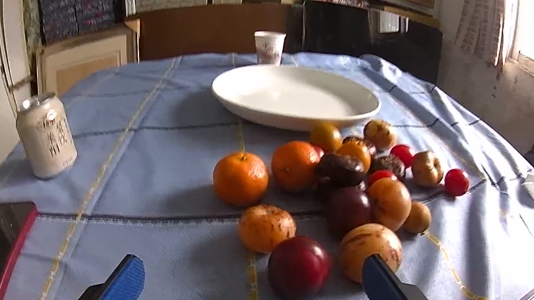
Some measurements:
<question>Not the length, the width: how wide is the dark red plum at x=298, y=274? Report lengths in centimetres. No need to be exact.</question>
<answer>Roughly 4cm.</answer>
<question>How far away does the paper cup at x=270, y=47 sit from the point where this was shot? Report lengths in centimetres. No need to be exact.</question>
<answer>Roughly 55cm.</answer>
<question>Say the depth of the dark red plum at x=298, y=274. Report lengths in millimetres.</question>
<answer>Roughly 146mm.</answer>
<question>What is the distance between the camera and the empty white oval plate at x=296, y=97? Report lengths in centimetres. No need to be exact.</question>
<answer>Roughly 43cm.</answer>
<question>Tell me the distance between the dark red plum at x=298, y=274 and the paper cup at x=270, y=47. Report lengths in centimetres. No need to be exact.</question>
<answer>Roughly 55cm.</answer>
